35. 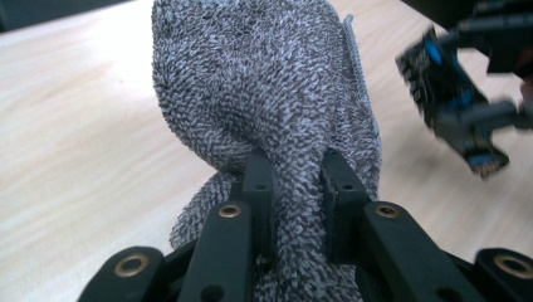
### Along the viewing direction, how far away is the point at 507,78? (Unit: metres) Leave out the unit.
0.405

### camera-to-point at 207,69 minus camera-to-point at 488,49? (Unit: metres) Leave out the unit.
-0.100

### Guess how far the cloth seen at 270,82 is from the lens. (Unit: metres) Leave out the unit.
0.097

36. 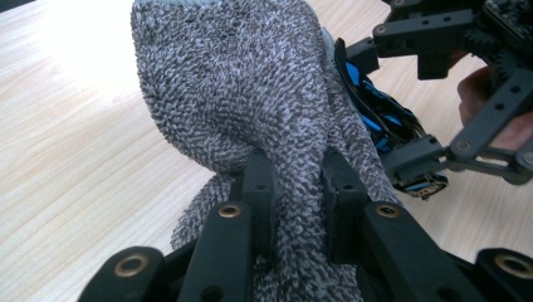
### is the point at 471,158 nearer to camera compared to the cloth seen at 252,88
Nope.

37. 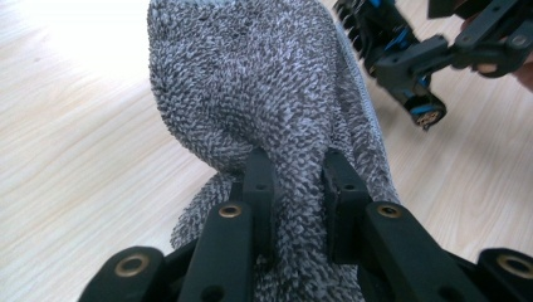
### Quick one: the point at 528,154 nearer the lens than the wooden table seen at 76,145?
Nope.

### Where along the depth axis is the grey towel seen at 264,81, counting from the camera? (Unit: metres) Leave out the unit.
0.097

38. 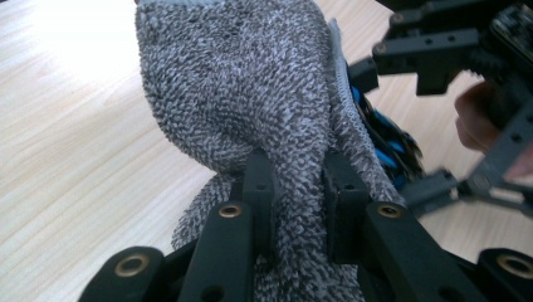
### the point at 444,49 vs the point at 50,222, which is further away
point at 50,222

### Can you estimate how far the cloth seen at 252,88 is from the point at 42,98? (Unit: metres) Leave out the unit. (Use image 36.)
0.259

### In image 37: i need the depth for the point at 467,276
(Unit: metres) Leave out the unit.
0.060

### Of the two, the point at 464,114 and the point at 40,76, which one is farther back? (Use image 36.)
point at 40,76

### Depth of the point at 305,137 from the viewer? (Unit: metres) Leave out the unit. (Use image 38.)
0.089

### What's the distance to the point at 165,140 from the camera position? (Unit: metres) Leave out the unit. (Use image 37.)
0.239

